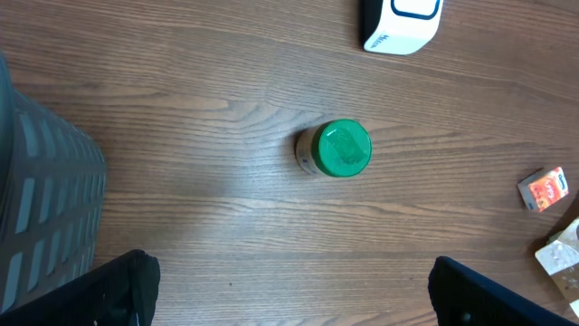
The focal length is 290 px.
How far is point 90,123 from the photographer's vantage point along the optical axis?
332mm

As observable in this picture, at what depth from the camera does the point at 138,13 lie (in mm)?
346

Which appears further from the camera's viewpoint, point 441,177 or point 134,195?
point 441,177

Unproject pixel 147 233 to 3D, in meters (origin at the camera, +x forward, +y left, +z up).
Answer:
(0.348, 0.169, -0.083)

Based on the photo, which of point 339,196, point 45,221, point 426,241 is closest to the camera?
point 45,221

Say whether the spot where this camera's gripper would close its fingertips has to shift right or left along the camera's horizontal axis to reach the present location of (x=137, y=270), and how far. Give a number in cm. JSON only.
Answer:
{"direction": "left", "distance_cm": 4.5}

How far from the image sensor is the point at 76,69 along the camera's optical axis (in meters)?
0.328

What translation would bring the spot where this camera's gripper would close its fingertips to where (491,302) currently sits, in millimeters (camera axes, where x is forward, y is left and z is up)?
(-27, -48, 1)

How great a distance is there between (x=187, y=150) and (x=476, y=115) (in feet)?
1.502

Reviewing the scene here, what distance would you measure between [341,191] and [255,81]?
0.628 feet

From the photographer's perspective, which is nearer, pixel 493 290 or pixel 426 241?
pixel 493 290

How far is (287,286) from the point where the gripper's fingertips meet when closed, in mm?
327

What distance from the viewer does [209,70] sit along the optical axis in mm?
368

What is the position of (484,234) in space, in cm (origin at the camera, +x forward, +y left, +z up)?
(48.9, -32.6, -11.8)

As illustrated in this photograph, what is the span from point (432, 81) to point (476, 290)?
0.457 metres

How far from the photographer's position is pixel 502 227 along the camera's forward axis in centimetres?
50.0

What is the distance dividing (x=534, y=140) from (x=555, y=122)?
0.065 metres

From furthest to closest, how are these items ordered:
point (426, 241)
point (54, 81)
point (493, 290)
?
point (426, 241) → point (54, 81) → point (493, 290)

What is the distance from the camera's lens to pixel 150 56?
0.350 meters

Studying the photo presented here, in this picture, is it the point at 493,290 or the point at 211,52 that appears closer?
the point at 493,290

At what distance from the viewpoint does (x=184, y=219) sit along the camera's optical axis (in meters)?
0.359

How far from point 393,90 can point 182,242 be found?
0.363m

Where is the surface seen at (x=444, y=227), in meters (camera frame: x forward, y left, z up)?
(0.467, -0.247, -0.102)

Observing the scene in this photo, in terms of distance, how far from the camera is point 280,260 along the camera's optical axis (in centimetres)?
39.3

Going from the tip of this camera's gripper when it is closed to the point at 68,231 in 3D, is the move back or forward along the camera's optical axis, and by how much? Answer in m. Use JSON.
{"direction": "forward", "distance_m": 0.115}

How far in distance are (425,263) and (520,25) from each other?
0.449m

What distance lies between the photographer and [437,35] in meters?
0.465
